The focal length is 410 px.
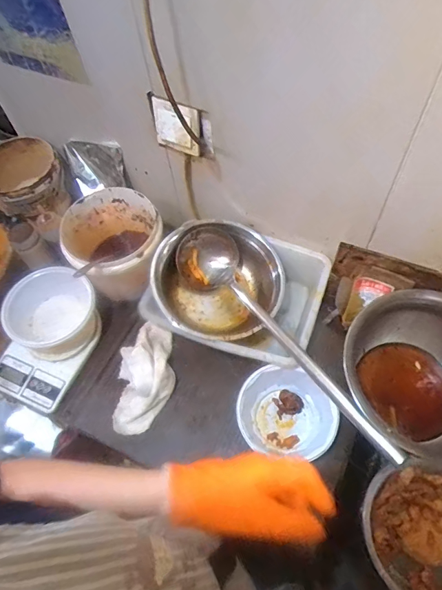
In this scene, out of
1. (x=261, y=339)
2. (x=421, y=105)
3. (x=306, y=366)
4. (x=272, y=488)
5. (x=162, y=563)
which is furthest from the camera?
(x=261, y=339)

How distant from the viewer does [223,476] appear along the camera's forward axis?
40.6cm

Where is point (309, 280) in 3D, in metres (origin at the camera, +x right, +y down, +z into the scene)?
(0.182, -0.030, 0.842)

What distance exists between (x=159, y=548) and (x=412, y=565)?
1.406ft

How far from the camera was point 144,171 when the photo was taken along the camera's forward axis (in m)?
0.838

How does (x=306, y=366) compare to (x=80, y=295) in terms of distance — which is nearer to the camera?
(x=306, y=366)

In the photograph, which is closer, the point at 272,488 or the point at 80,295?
the point at 272,488

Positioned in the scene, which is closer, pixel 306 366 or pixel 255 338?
pixel 306 366

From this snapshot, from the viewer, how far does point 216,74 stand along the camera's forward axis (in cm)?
59.3

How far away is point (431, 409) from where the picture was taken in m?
0.717

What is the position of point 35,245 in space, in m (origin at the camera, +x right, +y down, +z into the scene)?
(-0.365, -0.097, 0.805)

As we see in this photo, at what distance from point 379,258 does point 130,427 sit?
525mm

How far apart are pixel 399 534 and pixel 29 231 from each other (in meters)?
0.826

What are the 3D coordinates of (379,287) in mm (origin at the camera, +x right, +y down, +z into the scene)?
(276, -13, 712)

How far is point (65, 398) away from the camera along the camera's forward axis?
30.52 inches

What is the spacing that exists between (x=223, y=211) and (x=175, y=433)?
44.8 cm

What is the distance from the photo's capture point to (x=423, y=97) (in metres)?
0.481

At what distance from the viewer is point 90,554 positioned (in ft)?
0.985

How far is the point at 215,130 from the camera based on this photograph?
684mm

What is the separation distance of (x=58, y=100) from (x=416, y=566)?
1255mm

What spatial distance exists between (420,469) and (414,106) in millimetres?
520

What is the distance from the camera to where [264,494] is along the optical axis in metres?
0.400

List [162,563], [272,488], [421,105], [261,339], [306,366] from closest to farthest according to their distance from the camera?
[162,563] → [272,488] → [421,105] → [306,366] → [261,339]
